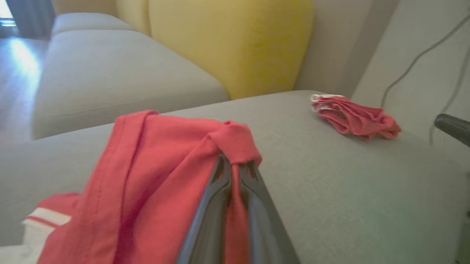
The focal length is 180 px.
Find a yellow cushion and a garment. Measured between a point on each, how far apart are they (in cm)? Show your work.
Yellow cushion: at (240, 37), depth ≈ 59.3 cm
Garment: at (356, 119), depth ≈ 35.3 cm
Difference across the image ≈ 37.7 cm
Depth difference = 59.3 - 35.3 = 24.0 cm
Distance = sqrt(difference across the image^2 + depth difference^2) = sqrt(37.7^2 + 24.0^2) = 44.7 cm
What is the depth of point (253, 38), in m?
0.573
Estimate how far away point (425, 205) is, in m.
0.268
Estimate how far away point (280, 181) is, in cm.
25.2
